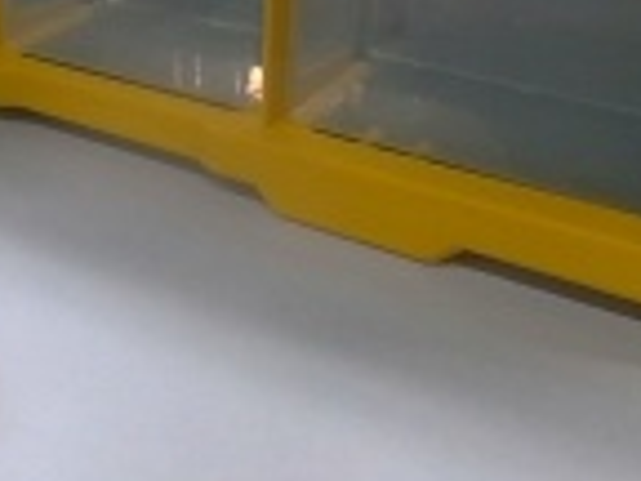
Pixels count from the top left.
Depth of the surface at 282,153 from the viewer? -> The surface at 282,153 sits about 28.8 cm away.
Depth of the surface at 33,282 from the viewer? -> The surface at 33,282 sits about 25.9 cm away.
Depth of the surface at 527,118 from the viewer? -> The surface at 527,118 sits about 26.8 cm away.
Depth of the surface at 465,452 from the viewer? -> The surface at 465,452 sits about 22.1 cm away.
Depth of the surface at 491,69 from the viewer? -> The surface at 491,69 sits about 26.5 cm away.
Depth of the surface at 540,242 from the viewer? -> The surface at 540,242 sits about 26.3 cm away.
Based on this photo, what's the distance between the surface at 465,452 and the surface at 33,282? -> They're about 11.9 cm apart.
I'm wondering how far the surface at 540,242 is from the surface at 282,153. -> Around 7.5 cm.
